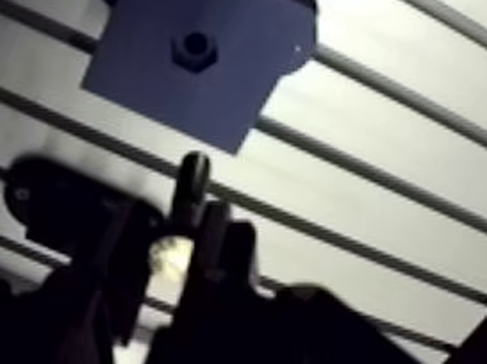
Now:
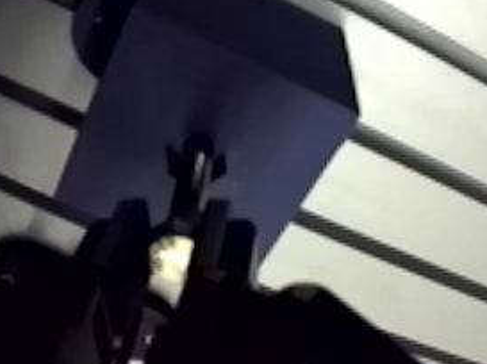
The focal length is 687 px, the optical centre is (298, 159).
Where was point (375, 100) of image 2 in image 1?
[335, 27]
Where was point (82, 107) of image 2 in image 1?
[96, 35]
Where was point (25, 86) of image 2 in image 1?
[48, 17]
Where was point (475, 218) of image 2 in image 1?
[423, 132]
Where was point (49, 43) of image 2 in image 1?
out of view
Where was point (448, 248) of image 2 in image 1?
[401, 160]
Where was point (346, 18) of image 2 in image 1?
out of view
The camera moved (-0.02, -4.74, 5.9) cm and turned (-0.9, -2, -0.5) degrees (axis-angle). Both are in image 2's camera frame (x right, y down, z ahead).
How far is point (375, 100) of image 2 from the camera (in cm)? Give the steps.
Match in image 1: (335, 27)
Lens distortion: small
With the camera's turn undone = (335, 27) rotated by (0.9, 2, 0.5) degrees = (360, 16)
Disparity in y = 16 - 100 = -84 px
Pixels from centre = 16 - 159 = -143 px
Depth = (focal length × move down - pixels from centre × move ahead) / disparity = (687 × (-4.74) - (-143) × 5.9) / (-84) = (-3256.38 - (-843.7)) / (-84) = -2412.68 / (-84) = 28.7 cm
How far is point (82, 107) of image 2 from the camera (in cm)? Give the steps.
Match in image 1: (96, 35)
Lens distortion: too large to triangulate
Depth ≈ 27.9 cm
